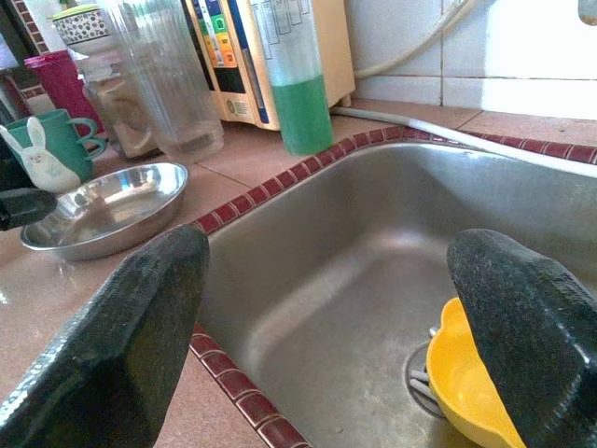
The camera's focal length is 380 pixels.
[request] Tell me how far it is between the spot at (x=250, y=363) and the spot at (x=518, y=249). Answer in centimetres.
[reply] Roughly 34.5 centimeters in a straight line.
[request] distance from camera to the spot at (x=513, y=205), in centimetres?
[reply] Depth: 36.5 centimeters.
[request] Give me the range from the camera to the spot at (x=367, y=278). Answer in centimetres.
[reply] I'd estimate 46.1 centimeters.
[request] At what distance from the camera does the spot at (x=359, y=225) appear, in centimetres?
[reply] Estimated at 47.1 centimeters.
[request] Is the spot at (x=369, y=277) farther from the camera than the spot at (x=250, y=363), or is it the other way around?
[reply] That would be the spot at (x=369, y=277).
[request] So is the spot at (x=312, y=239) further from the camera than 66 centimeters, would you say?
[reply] No
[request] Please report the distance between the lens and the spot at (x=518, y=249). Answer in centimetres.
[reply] That's 7.9 centimeters.
